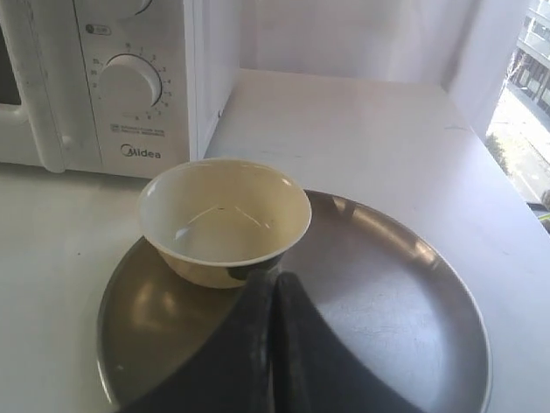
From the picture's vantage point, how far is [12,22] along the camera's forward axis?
0.306m

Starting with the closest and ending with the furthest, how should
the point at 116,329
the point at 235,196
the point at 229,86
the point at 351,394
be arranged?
the point at 351,394
the point at 116,329
the point at 235,196
the point at 229,86

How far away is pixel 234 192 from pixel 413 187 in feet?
0.663

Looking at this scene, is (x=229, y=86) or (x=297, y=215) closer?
(x=297, y=215)

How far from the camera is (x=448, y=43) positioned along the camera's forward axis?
2.444ft

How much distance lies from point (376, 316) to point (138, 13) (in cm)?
27.8

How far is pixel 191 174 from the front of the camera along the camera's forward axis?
366 mm

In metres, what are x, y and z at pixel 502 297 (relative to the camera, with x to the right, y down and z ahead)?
(0.179, 0.071, 0.347)

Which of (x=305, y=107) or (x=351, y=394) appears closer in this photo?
(x=351, y=394)

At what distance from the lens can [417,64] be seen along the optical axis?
2.531 ft

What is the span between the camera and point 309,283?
1.098 ft

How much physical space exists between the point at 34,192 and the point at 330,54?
552 millimetres

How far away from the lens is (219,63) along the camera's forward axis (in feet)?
1.639

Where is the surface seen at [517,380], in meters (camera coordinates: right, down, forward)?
(0.158, 0.113, 0.288)

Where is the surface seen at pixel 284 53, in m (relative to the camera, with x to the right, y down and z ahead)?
(0.017, -0.277, 0.773)

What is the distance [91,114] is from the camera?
1.210ft

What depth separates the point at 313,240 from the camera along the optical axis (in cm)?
37.3

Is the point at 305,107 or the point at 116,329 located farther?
the point at 305,107

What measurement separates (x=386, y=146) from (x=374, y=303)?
26.7 centimetres

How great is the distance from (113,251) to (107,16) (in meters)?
0.181

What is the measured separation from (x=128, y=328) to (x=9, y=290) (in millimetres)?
104

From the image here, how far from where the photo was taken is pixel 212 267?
282 millimetres

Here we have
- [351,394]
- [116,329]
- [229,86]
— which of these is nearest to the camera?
[351,394]
